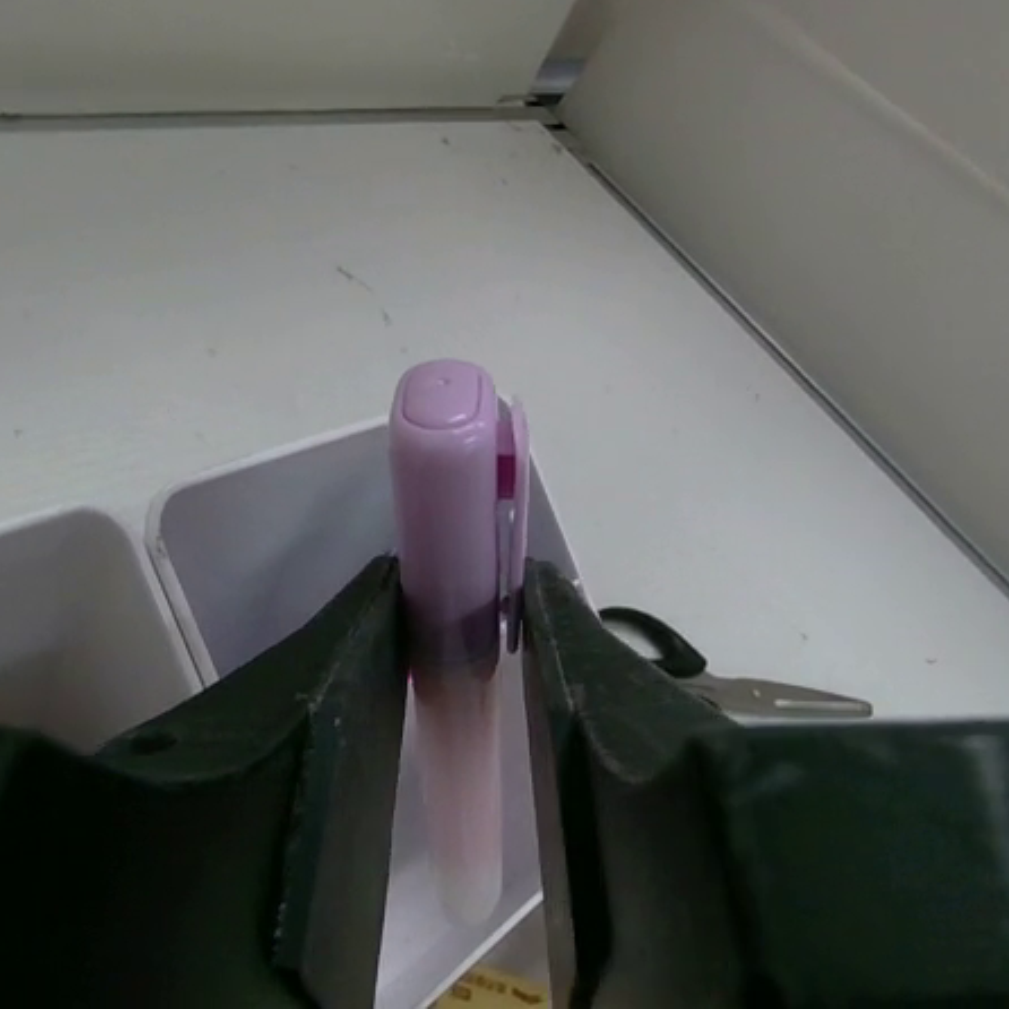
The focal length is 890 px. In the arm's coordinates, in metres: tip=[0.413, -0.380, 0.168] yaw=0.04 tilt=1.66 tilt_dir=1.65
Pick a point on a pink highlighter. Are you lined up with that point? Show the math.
Pink highlighter: pixel (455, 442)
Where the gripper would land, going straight down: (250, 882)
Gap right in the picture ≈ -0.016 m, ignoring height (the point only appears right of the landing spot because of the viewpoint)
Gap up in the picture ≈ -0.010 m, ignoring height (the point only appears above the landing spot because of the viewpoint)
Picture right, in the arm's axes = (cos(yaw), sin(yaw)) = (cos(0.04), sin(0.04)) = (0.999, 0.040)
Picture up, in the arm's axes = (-sin(yaw), cos(yaw)) = (-0.040, 0.999)
Move = gap right · picture right + gap up · picture up = -0.016 · (0.999, 0.040) + (-0.010) · (-0.040, 0.999) = (-0.016, -0.011) m
New position = tip + move = (0.413, -0.380) + (-0.016, -0.011) = (0.397, -0.391) m
Distance to move = √((-0.016)² + (-0.011)²) = 0.019 m
Lined up (within 0.02 m)? 0.019 < 0.02, so yes
